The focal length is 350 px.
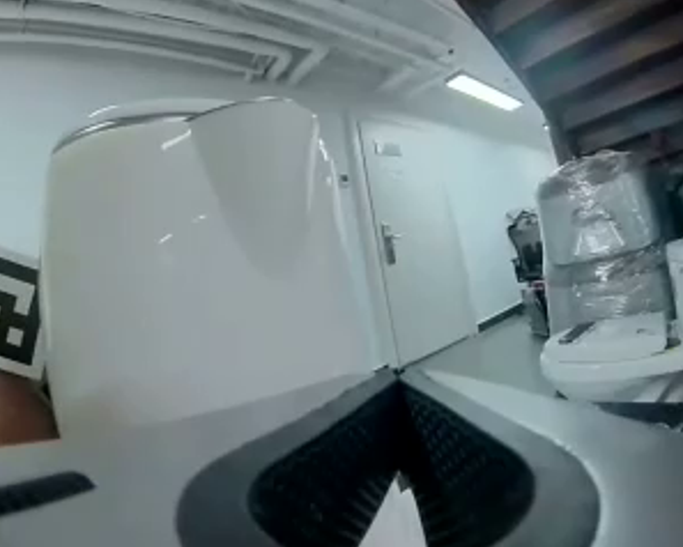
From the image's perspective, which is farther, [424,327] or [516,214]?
[516,214]

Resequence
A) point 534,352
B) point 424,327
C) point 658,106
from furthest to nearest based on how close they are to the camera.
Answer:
point 424,327, point 534,352, point 658,106

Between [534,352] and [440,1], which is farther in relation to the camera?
[534,352]

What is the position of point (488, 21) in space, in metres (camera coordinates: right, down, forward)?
(0.776, -1.362, 1.464)

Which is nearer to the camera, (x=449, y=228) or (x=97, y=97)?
(x=97, y=97)

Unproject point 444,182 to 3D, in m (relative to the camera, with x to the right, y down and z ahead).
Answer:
(1.048, -0.916, 3.335)

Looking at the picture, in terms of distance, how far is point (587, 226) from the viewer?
4.025 ft

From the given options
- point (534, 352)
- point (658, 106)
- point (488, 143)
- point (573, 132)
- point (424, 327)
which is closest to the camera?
point (658, 106)

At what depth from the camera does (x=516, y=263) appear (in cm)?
391.1

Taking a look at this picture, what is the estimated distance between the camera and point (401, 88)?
287.2 centimetres

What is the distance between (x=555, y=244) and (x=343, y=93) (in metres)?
2.17

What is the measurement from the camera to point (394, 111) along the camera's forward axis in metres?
3.03

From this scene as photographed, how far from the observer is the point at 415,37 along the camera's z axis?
2047mm

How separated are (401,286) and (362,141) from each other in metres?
1.26

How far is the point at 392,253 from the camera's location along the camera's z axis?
9.298 feet

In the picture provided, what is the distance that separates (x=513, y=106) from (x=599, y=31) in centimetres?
216.5

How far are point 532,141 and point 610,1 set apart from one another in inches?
154.05

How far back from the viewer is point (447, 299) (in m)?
3.18

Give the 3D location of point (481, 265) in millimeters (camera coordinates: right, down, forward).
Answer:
(1503, -58, 3556)

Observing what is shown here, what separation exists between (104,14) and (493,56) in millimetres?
3160

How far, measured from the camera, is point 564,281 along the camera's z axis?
1.37 metres

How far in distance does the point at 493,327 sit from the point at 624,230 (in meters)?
2.53

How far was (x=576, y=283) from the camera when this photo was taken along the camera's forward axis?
1321 mm
